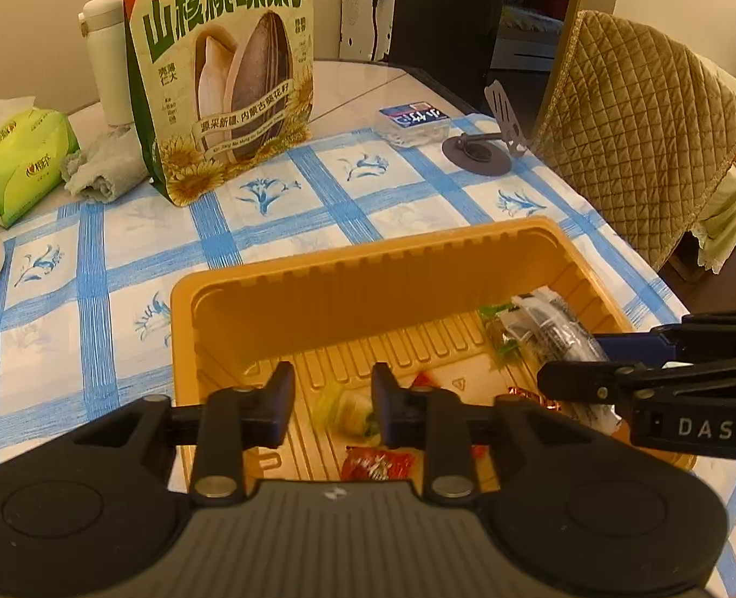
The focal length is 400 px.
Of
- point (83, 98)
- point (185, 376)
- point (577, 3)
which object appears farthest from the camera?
point (577, 3)

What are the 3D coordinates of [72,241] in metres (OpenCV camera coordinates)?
(-0.283, -0.052, 0.309)

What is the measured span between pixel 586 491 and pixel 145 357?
0.906 feet

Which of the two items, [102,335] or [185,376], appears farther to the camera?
[102,335]

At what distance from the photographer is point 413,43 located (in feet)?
2.43

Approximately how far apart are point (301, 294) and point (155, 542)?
202 mm

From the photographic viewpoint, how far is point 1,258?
271mm

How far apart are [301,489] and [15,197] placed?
1.513ft

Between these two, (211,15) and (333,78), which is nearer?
(211,15)

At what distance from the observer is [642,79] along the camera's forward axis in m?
0.56

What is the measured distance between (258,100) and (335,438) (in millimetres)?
308

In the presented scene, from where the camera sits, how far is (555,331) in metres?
0.19

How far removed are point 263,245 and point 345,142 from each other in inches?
7.38

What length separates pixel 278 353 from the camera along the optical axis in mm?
263

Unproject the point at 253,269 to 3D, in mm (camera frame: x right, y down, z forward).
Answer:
(-66, -17, 227)

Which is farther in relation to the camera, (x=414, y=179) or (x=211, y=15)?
(x=414, y=179)

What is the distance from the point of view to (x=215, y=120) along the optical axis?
0.32 m

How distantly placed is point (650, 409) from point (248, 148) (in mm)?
392

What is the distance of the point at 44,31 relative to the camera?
563mm

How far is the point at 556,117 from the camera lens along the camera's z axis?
0.75 meters

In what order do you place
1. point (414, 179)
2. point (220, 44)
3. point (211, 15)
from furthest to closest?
point (414, 179) > point (220, 44) > point (211, 15)

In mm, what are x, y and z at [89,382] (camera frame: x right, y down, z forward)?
(-195, 63, 232)

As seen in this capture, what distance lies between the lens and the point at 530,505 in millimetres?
56
